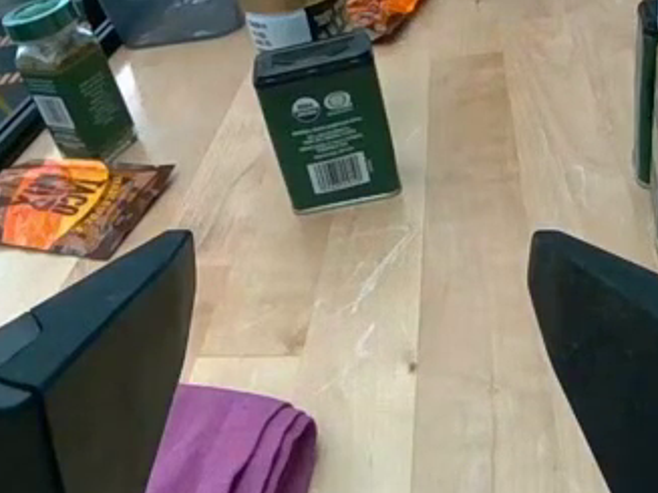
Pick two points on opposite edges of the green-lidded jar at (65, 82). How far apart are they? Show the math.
Physical size ≈ 5.3 cm
Endpoints: (32, 96), (108, 64)
Size in the image = √((108 - 32)² + (96 - 64)²) = 82 px
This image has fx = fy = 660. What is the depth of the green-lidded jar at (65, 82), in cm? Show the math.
Depth = focal length · physical size / size in the image = 660 · 5.3 / 82 = 42.7 cm
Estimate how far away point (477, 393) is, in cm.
23.5
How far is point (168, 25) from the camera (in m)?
0.594
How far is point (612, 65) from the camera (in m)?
0.392
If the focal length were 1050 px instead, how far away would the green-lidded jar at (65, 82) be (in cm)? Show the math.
Depth = focal length · physical size / size in the image = 1050 · 5.3 / 82 = 67.9 cm
